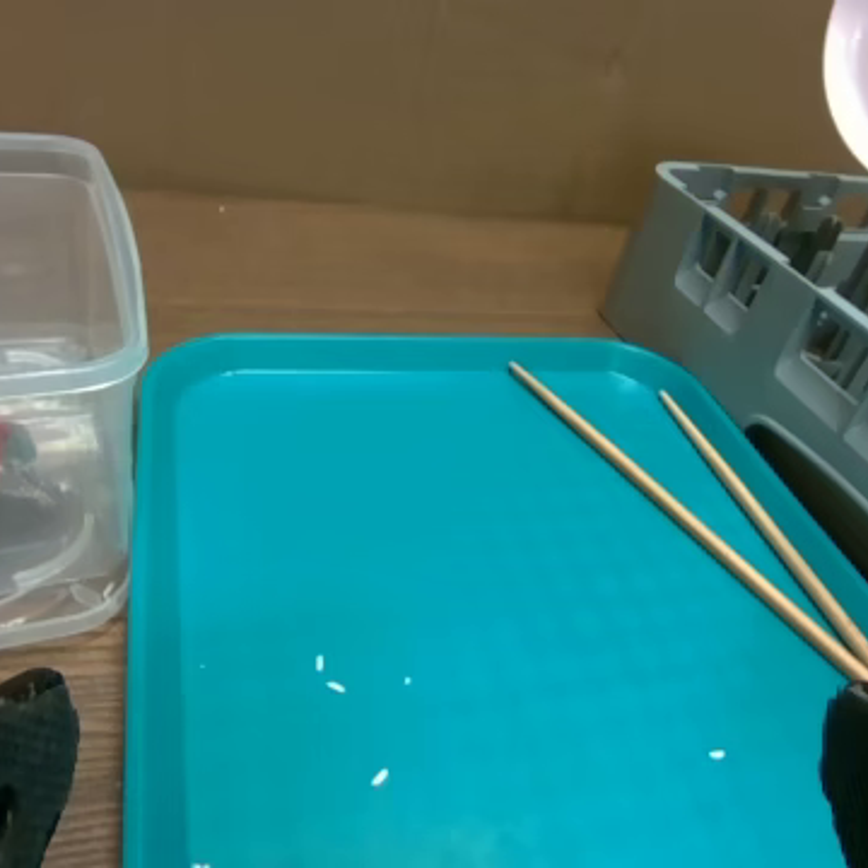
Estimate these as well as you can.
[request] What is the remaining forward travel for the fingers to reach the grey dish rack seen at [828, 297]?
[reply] 28.8 cm
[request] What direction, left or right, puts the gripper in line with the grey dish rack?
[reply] Right
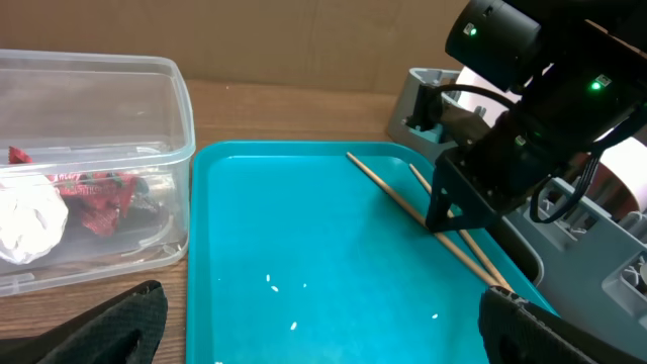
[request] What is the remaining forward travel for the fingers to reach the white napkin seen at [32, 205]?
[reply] 12.3 cm
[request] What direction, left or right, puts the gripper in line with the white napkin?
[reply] Left
